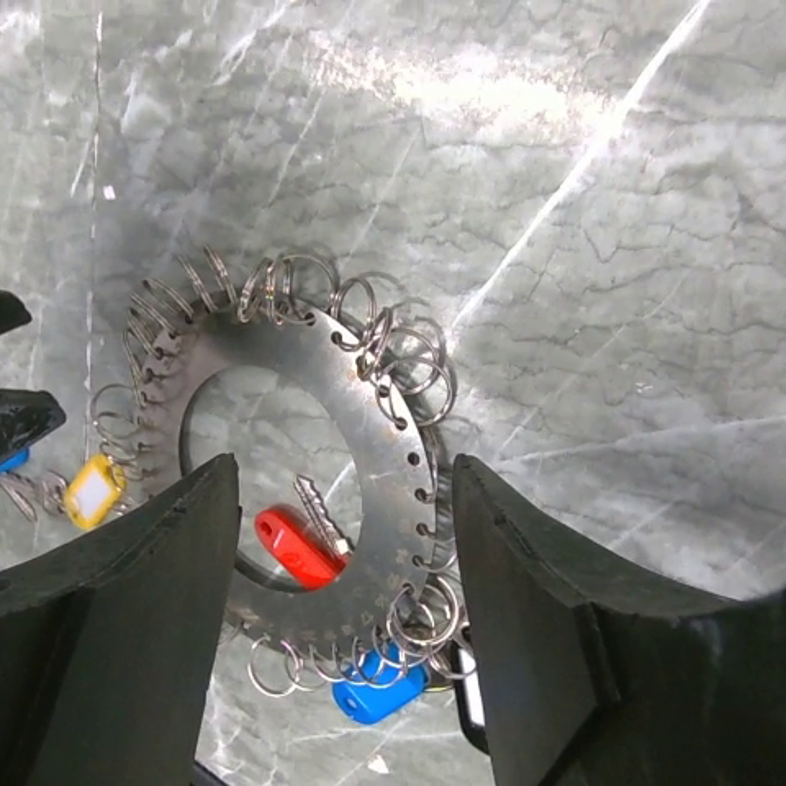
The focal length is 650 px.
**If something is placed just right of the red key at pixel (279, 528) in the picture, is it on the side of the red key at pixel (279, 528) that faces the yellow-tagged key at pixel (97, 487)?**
no

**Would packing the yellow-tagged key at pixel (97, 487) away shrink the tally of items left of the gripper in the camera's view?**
yes

